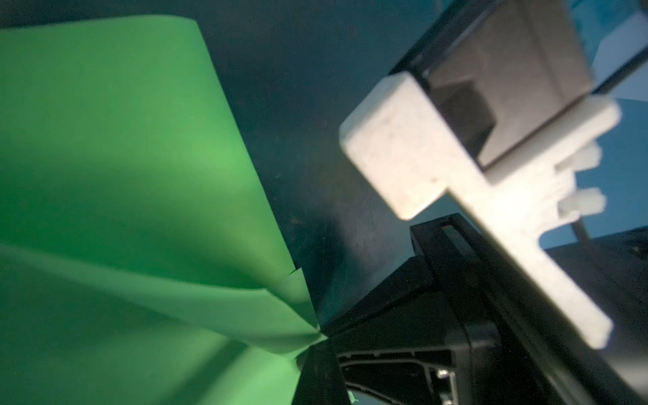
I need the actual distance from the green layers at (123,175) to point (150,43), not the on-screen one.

Looks like 1.7 in.

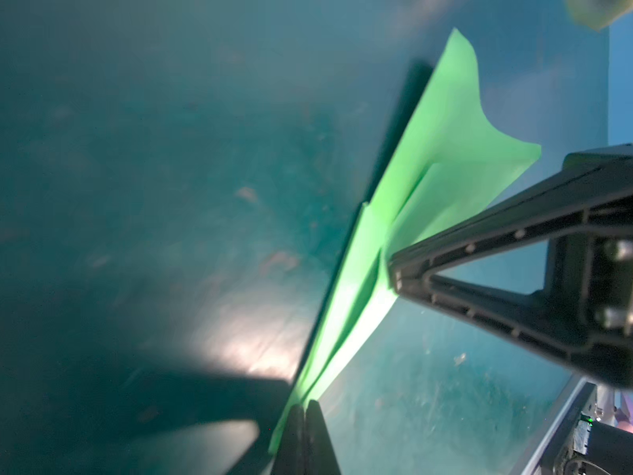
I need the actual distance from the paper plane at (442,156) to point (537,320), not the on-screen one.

Looks like 3.3 in.

